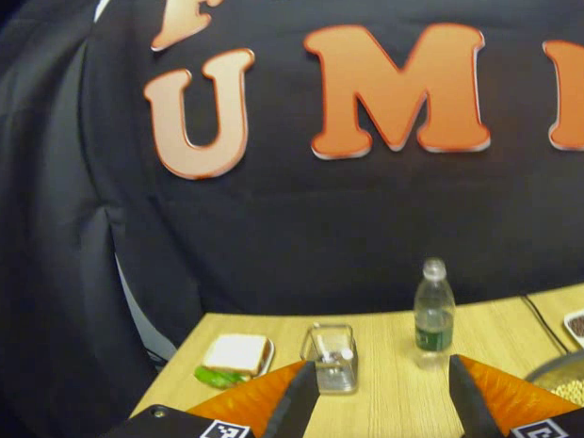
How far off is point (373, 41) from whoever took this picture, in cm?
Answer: 45 centimetres
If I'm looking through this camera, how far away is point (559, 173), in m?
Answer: 0.43 metres
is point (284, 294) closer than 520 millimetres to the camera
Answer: no
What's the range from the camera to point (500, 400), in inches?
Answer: 3 inches
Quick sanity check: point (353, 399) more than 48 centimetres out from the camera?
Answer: no
